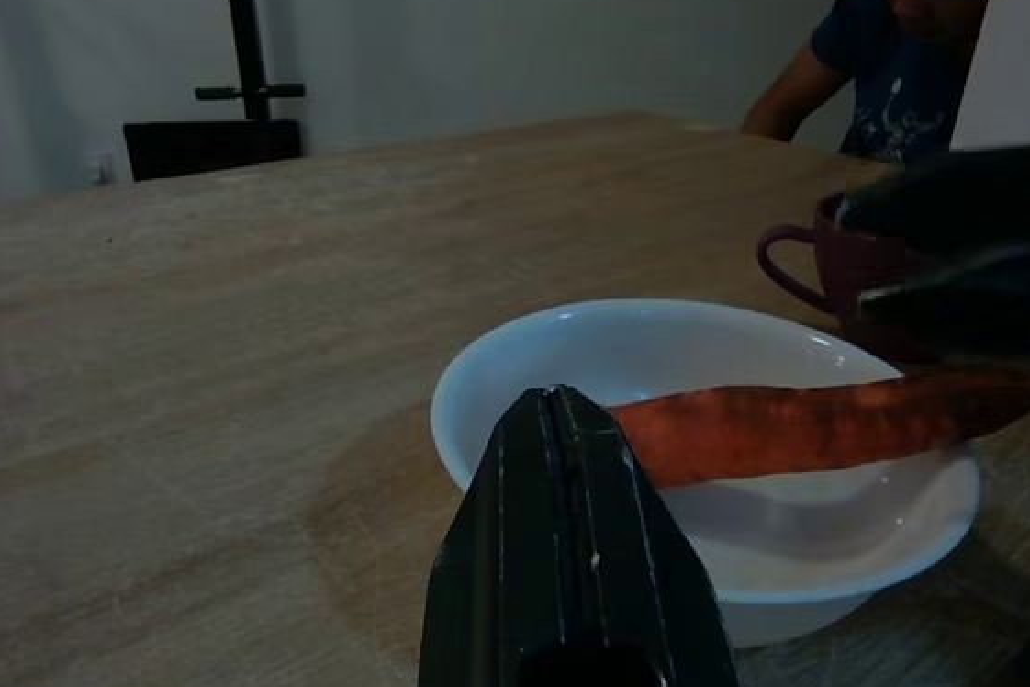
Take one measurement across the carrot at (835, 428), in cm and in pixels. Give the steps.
Physical span: about 2.3 cm
Endpoints: (831, 388), (840, 466)
Span in pixels = sqrt((840 - 831)^2 + (466 - 388)^2) = 79 px
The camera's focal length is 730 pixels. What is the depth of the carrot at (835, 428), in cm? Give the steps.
Depth = focal length * physical span / span in pixels = 730 * 2.3 / 79 = 21.3 cm
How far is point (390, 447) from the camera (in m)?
0.291
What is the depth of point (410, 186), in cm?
61.8
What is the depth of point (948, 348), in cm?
17.6
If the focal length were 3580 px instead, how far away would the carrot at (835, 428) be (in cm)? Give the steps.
Depth = focal length * physical span / span in pixels = 3580 * 2.3 / 79 = 104.2 cm
